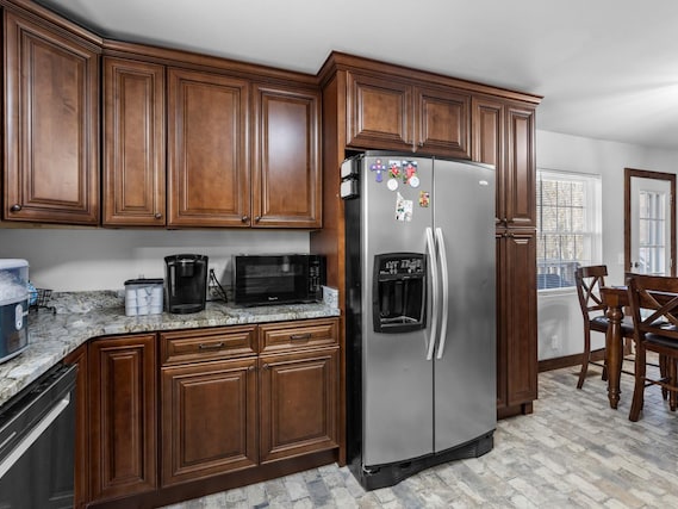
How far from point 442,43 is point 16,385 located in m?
2.39

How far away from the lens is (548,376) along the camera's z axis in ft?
12.1

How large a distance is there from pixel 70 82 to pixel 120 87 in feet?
0.78

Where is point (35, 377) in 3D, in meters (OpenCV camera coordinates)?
(-1.01, 0.41, 1.33)

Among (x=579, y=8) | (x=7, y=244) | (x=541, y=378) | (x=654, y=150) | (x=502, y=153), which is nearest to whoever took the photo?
(x=579, y=8)

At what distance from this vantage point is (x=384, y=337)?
2.12 meters

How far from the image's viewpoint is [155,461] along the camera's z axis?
1.98 m

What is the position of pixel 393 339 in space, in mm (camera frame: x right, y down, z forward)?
(304, 465, 2132)

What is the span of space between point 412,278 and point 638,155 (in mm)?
3943

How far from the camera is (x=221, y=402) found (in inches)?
82.1

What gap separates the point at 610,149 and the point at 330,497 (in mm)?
4413

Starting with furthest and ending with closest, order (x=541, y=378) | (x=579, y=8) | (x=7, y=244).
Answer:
(x=541, y=378), (x=7, y=244), (x=579, y=8)

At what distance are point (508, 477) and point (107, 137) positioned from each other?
2.88 meters

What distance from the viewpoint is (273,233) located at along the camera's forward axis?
2.83 m

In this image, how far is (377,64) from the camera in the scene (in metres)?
2.32

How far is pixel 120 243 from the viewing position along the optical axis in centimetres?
252

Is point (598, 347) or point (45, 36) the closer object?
point (45, 36)

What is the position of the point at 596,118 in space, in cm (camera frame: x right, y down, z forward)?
(232, -122, 343)

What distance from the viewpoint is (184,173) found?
90.1 inches

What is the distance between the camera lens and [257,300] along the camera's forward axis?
2.40 m

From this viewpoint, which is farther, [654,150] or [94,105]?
[654,150]

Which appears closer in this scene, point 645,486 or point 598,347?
point 645,486

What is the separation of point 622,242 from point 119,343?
15.8ft
